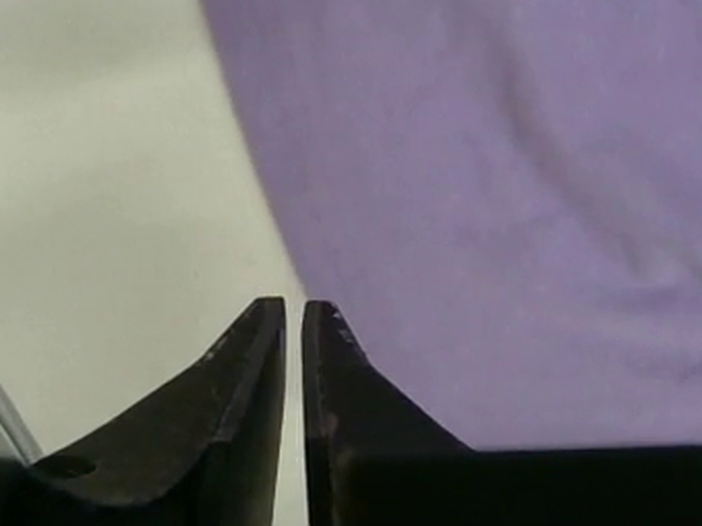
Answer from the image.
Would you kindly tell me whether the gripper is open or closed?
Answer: Nearly closed, with a narrow gap
Checking: how far is the cloth at (601, 32) from my camera right now in millimetres? Just the number.
Answer: 207
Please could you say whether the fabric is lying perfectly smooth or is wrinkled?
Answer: Slightly wrinkled
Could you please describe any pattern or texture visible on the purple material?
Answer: It is a plain purple with no printed pattern, and it has some soft creases.
